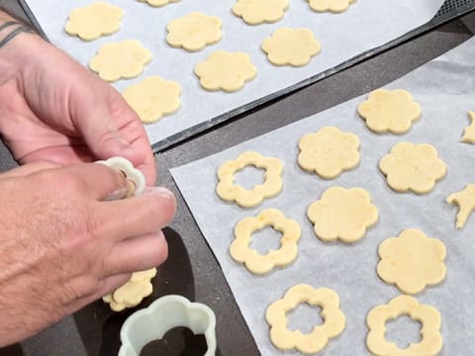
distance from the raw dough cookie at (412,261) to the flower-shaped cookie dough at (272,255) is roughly 9.0 centimeters
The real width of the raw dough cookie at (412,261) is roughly 4.2 centimeters.
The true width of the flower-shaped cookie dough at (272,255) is 4.9 centimeters.
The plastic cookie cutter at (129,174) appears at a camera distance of 59.5 centimeters.
